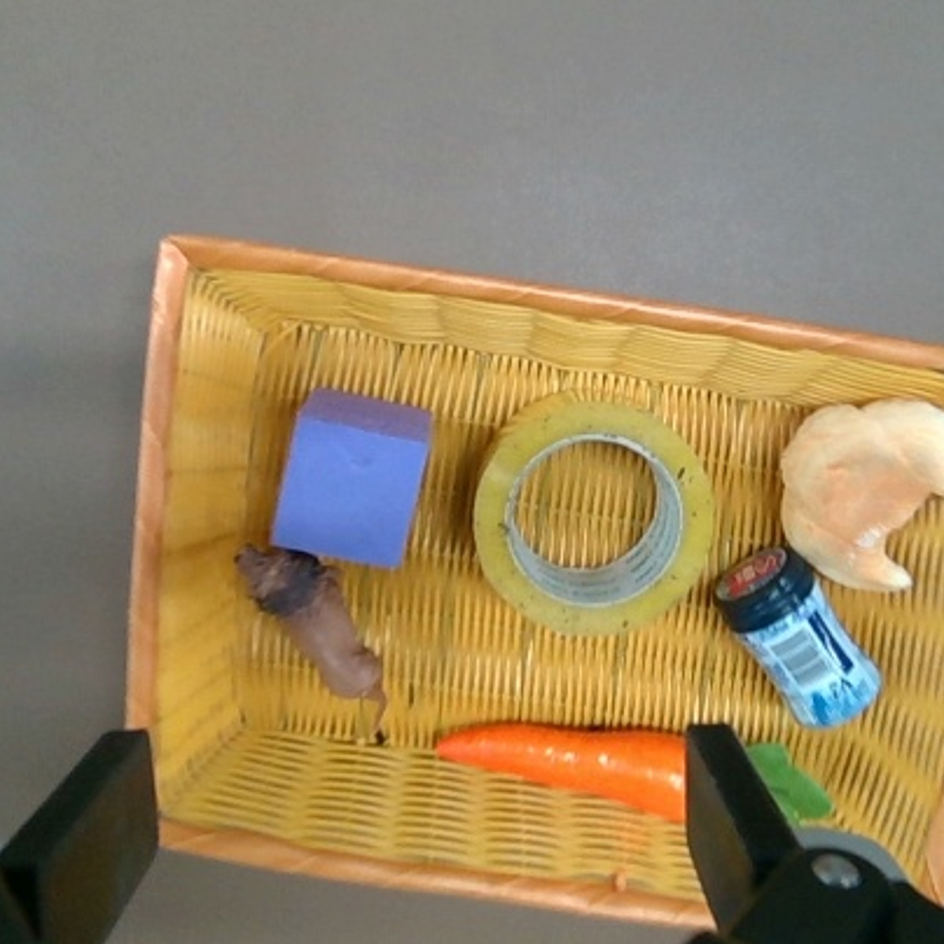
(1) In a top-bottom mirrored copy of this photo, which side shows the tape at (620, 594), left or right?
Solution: Right.
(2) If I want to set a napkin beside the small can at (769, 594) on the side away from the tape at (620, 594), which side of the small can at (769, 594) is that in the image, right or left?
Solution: Right.
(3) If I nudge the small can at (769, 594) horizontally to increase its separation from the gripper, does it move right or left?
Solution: Right.
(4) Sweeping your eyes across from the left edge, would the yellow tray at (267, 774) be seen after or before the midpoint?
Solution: Before.
